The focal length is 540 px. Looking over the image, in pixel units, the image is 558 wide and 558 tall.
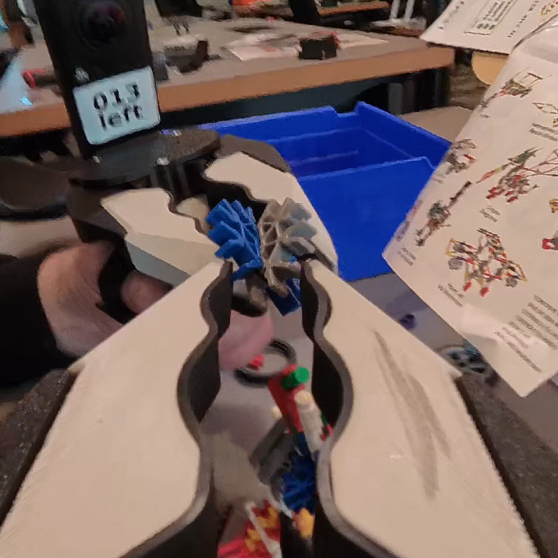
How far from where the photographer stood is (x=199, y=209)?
261 millimetres

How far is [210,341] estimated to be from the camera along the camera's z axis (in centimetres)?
10.1

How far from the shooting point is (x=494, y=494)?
7.2 centimetres

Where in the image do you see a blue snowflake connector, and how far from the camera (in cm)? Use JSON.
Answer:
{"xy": [231, 237], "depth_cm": 14.8}

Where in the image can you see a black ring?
(266,367)

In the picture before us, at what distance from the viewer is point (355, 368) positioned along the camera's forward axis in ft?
0.314

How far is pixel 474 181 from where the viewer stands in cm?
30.6

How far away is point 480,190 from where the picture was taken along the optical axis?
0.981 feet

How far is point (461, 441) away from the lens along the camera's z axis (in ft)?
0.264

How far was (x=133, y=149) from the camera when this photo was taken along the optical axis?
27.8 cm
